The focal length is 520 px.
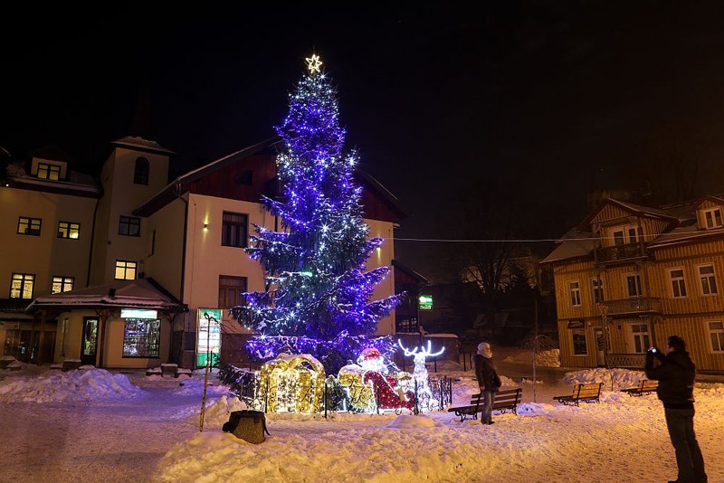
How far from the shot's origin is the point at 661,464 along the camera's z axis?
29.6 feet

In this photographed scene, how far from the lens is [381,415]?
14297 millimetres

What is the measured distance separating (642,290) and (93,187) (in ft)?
119

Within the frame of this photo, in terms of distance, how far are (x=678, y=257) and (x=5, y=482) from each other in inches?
1291

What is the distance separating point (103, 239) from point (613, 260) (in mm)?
32720

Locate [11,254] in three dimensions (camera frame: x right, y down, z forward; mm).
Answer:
(-22692, 849, 33750)

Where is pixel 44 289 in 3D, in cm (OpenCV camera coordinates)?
(-2089, 319, 3434)

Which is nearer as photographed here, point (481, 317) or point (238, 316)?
point (238, 316)

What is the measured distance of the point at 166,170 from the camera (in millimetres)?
35250

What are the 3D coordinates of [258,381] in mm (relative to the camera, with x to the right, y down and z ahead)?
(-2875, 3879, 14469)

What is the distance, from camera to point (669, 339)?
798 centimetres

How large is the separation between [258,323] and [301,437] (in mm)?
8984

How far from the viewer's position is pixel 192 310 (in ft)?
89.2

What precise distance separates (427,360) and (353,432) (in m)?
25.0

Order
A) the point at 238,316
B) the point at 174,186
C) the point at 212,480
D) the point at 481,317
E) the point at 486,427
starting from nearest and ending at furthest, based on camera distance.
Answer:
the point at 212,480
the point at 486,427
the point at 238,316
the point at 174,186
the point at 481,317

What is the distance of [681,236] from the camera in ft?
98.2

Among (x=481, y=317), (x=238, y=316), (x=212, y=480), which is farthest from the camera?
(x=481, y=317)

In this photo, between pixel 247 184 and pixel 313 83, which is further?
pixel 247 184

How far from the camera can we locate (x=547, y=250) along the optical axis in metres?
50.9

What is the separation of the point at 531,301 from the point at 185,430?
47.3 metres

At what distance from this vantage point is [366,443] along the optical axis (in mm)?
9070

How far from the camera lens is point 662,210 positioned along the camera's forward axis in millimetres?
34781

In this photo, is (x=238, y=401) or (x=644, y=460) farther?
(x=238, y=401)
